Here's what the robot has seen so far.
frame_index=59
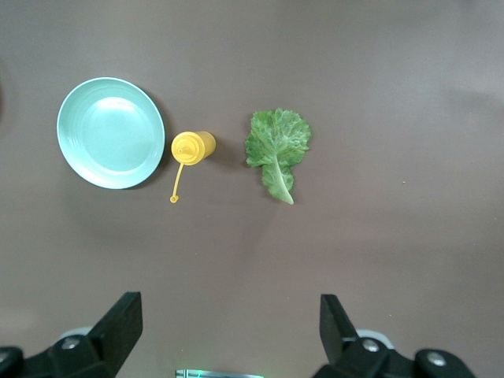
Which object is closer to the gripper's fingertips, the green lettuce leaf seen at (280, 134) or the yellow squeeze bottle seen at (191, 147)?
The yellow squeeze bottle.
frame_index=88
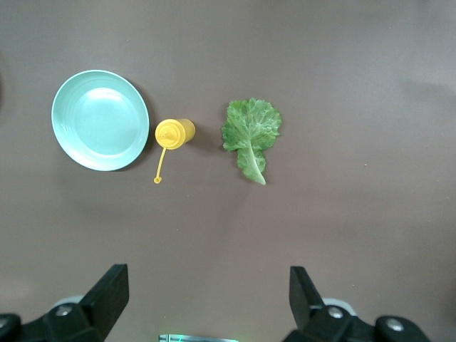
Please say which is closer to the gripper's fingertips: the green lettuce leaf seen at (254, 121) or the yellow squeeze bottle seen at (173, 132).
The yellow squeeze bottle.
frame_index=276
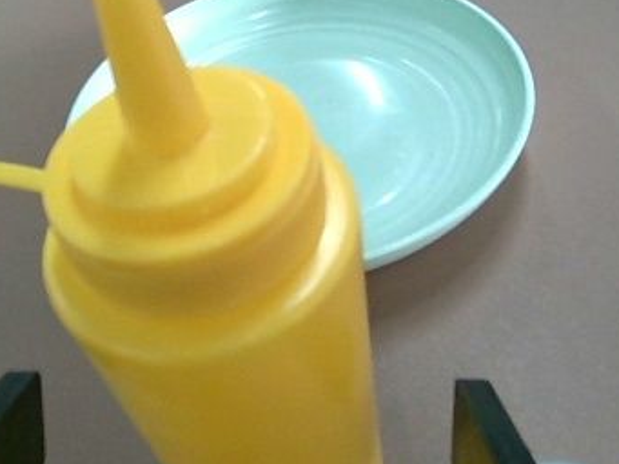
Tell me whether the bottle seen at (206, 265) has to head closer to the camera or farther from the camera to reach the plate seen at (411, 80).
Farther.
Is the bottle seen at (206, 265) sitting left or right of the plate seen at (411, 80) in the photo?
Left.
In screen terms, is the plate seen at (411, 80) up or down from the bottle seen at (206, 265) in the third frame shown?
Up.
